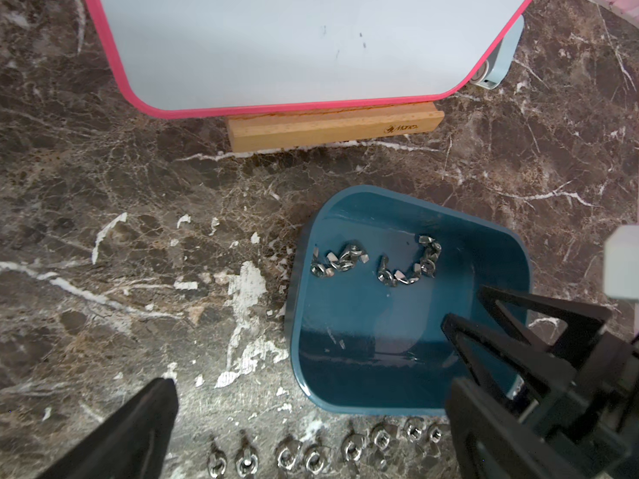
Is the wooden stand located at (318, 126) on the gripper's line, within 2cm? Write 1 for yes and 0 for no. 0
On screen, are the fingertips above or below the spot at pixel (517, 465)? above
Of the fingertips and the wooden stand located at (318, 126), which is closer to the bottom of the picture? the fingertips
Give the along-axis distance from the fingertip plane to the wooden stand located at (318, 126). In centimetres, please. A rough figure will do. 17
